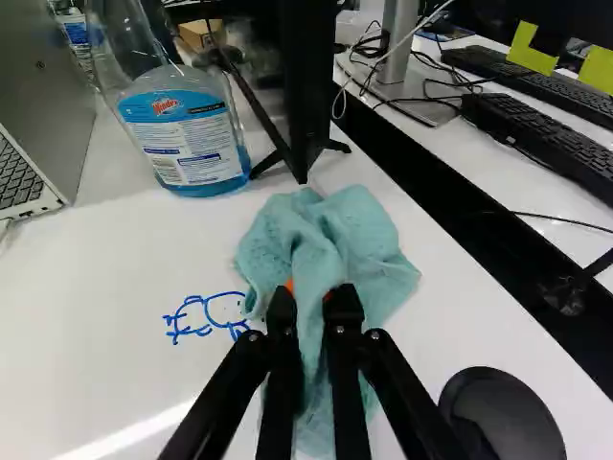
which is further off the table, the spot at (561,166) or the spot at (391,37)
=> the spot at (391,37)
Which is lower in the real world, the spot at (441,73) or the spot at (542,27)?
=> the spot at (441,73)
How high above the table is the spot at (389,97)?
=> about 1.8cm
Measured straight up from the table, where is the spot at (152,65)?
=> about 13.5cm
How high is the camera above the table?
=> about 20.3cm
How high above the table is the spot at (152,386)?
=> about 0.0cm
